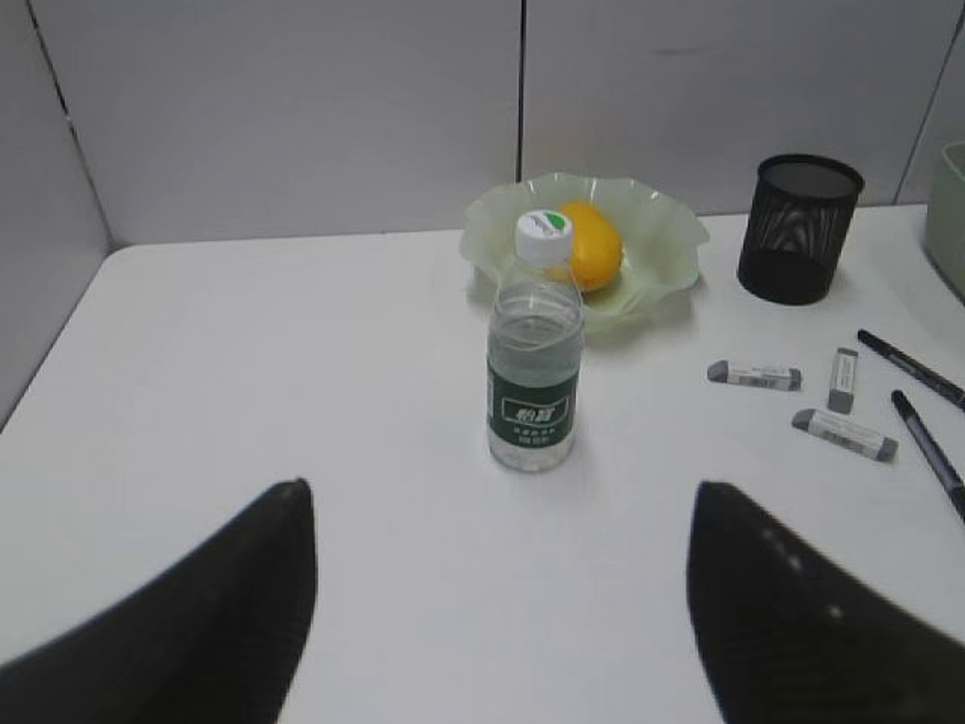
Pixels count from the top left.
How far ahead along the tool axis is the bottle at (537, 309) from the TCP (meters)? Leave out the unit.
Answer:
0.307
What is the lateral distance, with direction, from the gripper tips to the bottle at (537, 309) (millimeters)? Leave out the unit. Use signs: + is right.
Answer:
27
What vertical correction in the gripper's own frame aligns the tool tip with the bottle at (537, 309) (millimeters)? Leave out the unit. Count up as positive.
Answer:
-64
